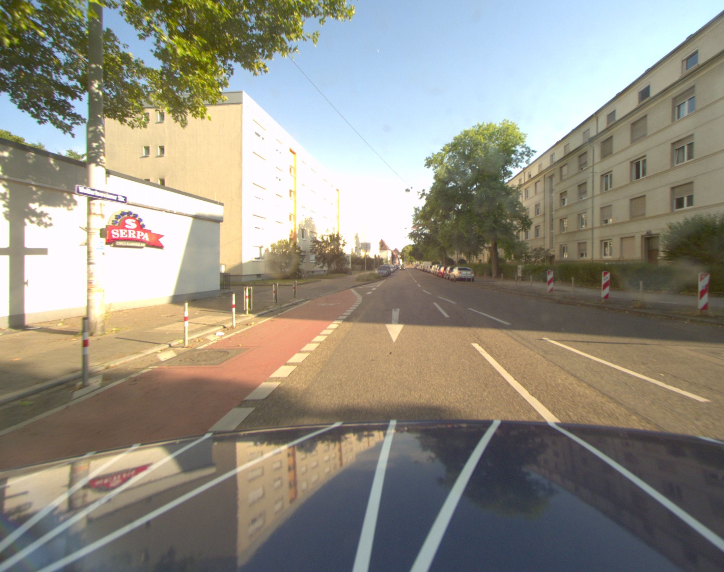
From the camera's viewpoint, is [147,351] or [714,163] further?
[714,163]

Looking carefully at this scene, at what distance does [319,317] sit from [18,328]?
724 centimetres

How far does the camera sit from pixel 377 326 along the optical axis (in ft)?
28.8

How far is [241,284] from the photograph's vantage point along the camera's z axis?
24.4 m

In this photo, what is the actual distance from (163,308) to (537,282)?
2424 centimetres

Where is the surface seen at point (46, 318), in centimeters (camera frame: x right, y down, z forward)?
(-811, 80, 896)

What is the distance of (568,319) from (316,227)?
36971 mm

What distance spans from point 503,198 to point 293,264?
884 inches

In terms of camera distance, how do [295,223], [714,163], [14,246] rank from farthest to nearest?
[295,223], [714,163], [14,246]

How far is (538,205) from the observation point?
127 feet

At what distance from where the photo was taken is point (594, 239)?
88.1 feet

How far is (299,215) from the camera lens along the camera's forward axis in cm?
3679

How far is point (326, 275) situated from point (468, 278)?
19446mm

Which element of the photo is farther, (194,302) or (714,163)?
(714,163)

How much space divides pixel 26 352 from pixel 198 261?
25.0 ft

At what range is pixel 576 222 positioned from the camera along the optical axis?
29880 mm

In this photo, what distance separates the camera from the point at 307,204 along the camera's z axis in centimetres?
3923

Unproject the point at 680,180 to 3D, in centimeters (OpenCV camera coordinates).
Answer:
(2084, -684, 1758)

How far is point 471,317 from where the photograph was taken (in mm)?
9292

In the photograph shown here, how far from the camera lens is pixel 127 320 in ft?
33.1

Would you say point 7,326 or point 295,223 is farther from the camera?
point 295,223

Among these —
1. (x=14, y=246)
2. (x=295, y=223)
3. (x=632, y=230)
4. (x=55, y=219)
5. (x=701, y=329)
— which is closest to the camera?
(x=701, y=329)

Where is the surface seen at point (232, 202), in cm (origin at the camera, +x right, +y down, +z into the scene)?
(-1045, -690, 2603)
